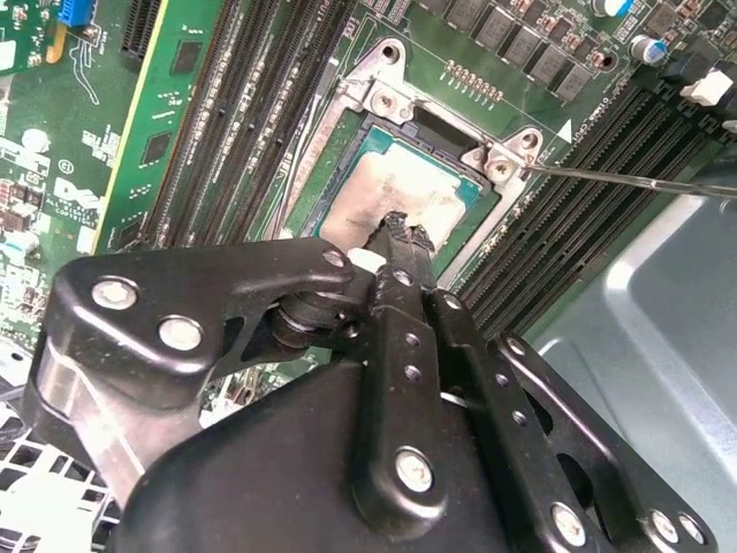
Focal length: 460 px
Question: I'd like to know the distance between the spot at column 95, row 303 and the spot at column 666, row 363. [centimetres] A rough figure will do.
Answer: About 17 cm apart.

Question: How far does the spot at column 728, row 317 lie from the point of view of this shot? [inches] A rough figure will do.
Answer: About 6 in.

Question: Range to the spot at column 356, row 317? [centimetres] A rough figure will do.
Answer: About 11 cm from the camera.

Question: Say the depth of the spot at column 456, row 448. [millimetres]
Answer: About 79 mm from the camera.

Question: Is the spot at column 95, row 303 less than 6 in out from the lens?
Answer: Yes

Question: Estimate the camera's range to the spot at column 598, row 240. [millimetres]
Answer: I'd say 179 mm.

